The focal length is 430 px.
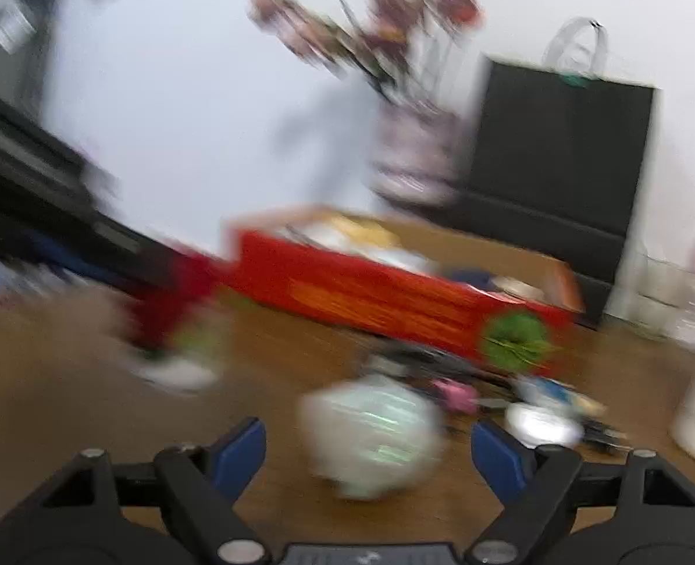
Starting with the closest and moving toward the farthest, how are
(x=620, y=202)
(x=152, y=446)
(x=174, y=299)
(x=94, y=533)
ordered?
(x=94, y=533)
(x=174, y=299)
(x=152, y=446)
(x=620, y=202)

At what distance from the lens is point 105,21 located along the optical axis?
1.399 meters

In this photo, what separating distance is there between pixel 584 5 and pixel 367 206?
53.7 cm

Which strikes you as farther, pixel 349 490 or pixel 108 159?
pixel 108 159

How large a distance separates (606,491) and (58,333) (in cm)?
39.2

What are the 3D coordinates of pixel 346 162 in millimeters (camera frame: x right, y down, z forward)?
(-4, -232, 818)

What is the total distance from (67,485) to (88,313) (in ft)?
1.125

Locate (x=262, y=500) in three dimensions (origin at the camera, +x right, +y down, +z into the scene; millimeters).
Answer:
(-43, 105, 190)

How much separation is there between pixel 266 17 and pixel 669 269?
72.6 cm

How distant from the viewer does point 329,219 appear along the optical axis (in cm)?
56.0

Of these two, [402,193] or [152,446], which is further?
[402,193]

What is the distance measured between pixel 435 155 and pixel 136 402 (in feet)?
1.671

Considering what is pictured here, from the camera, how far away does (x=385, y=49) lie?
20.22 inches

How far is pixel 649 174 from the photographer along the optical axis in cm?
50.0

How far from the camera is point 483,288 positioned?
17.88 inches

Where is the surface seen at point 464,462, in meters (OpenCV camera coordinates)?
(0.069, 0.105, 0.234)

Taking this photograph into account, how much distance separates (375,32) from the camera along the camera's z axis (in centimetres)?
49.4

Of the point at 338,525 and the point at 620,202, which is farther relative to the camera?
the point at 620,202

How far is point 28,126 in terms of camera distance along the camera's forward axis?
8.9cm

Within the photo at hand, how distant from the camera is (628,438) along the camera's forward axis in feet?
0.869

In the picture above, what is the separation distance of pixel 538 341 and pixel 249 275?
0.891ft

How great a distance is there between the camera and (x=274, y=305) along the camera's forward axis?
416 millimetres

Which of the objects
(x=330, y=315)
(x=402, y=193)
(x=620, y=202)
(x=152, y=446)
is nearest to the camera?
(x=152, y=446)
